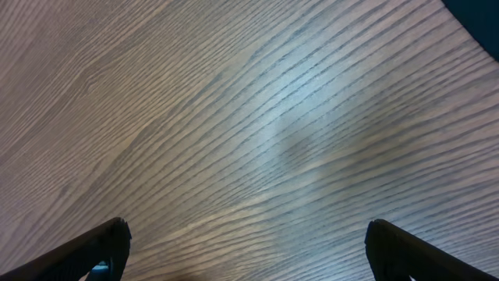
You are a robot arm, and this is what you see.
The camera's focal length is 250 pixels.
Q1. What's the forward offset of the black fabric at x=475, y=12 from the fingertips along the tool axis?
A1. about 5.2 inches

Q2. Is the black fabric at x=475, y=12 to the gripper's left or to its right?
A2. right

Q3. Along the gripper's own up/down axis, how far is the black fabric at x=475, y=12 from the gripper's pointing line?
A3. 3.1 inches up

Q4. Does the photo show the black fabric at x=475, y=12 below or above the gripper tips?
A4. above

